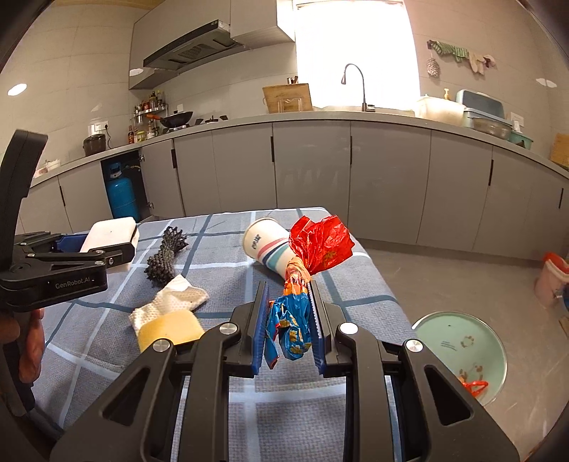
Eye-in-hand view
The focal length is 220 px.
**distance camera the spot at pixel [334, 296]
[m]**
0.256 m, roughly.

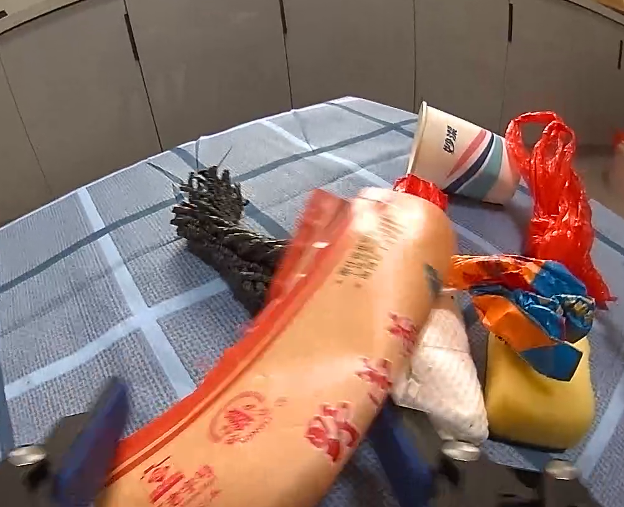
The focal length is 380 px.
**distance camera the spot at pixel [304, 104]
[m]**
1.149 m, roughly.

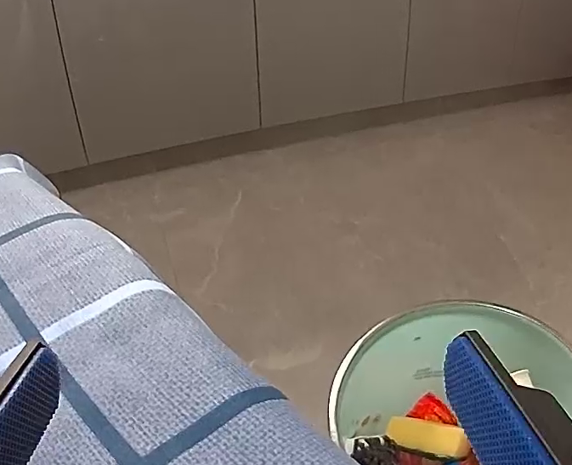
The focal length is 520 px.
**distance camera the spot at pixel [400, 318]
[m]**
0.424 m, roughly.

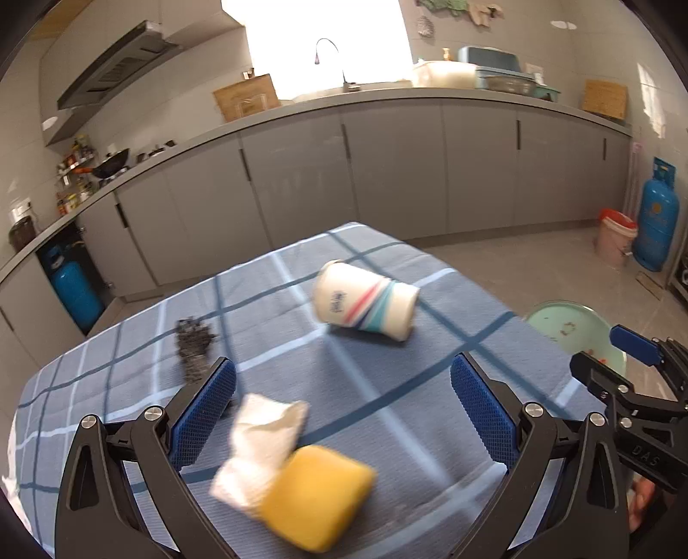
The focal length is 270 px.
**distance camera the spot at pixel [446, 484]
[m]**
0.131 m, roughly.

